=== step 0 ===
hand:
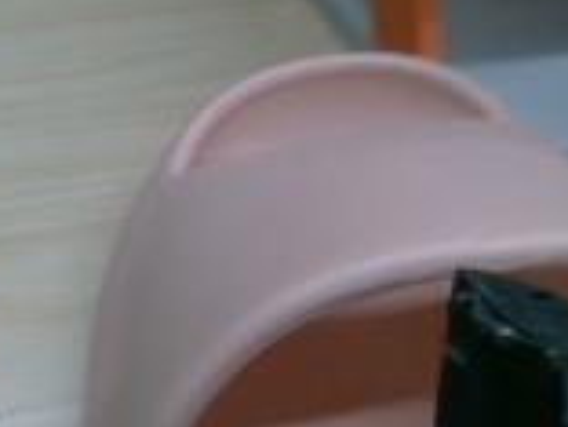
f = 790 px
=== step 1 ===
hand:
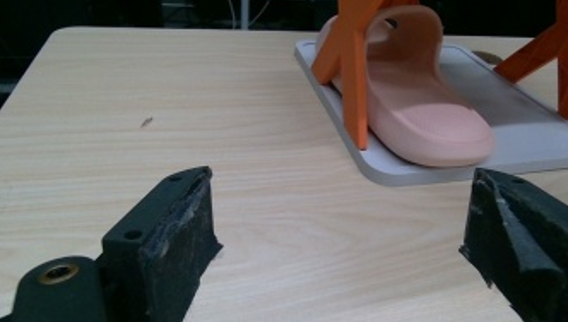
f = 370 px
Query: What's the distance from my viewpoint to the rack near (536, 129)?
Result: 33.8 centimetres
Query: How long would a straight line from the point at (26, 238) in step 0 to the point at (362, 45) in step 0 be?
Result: 14.5 centimetres
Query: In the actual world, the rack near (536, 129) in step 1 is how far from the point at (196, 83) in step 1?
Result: 33.4 centimetres
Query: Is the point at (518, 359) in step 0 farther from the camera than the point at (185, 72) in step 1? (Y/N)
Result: N
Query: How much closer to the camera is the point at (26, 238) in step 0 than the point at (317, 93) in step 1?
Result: 16.4 centimetres
